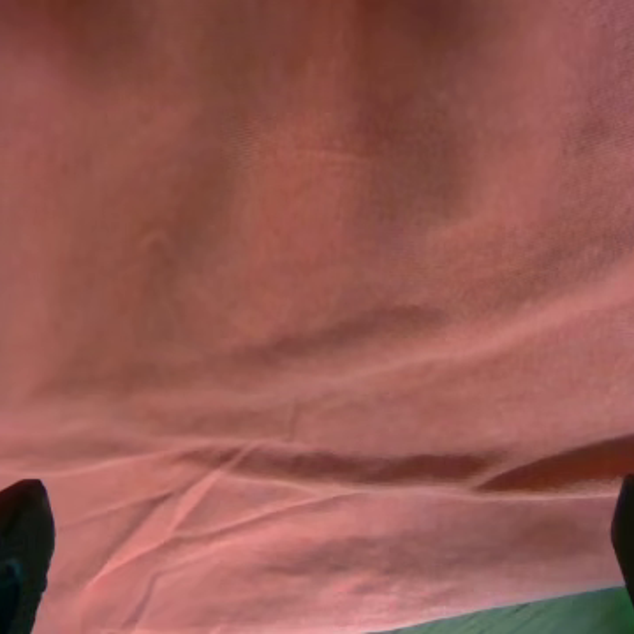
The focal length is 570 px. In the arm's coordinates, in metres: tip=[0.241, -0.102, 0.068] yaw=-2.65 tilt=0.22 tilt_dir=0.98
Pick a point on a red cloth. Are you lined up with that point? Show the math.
Red cloth: pixel (323, 273)
Going straight down, the gripper lands at: (386, 293)
Gap right in the image ≈ -0.018 m
Gap up in the image ≈ 0.004 m
Image right, in the arm's axes = (cos(yaw), sin(yaw)) = (cos(-2.65), sin(-2.65)) = (-0.882, -0.472)
Image up, in the arm's axes = (-sin(yaw), cos(yaw)) = (0.472, -0.882)
Move = gap right * image right + gap up * image up = -0.018 * (-0.882, -0.472) + 0.004 * (0.472, -0.882) = (0.018, 0.005) m
Goal = tip + move = (0.241, -0.102) + (0.018, 0.005) = (0.259, -0.097) m
Distance to move = sqrt(0.018^2 + 0.005^2) = 0.019 m
Lined up (within 0.02 m)? 0.019 < 0.02, so yes
